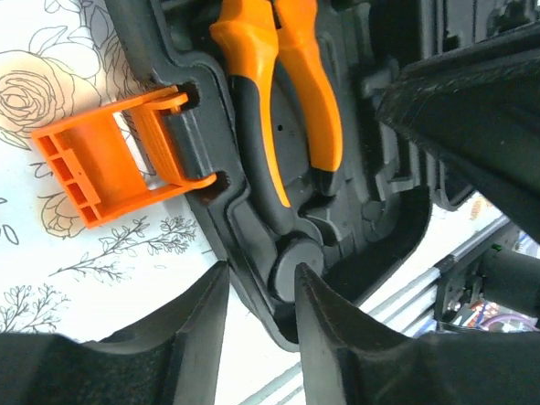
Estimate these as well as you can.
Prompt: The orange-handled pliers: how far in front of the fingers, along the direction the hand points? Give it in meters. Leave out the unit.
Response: 0.039

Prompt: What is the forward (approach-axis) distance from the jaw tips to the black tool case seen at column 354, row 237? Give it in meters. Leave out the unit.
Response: 0.051

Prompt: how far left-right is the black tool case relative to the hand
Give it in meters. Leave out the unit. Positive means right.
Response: 0.056

